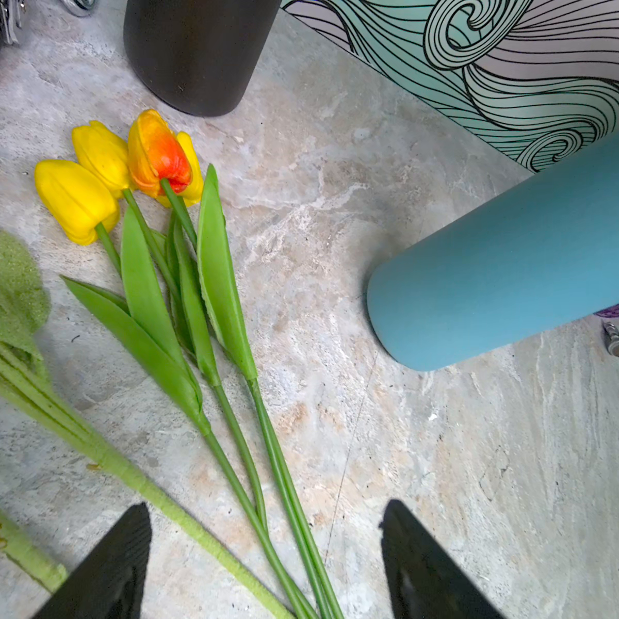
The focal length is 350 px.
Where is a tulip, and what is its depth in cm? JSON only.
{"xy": [78, 198], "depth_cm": 18.9}
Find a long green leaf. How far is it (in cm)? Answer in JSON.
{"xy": [218, 287], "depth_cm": 21.0}
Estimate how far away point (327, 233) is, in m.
0.320
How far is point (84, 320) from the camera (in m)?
0.201
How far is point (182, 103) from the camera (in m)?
0.274
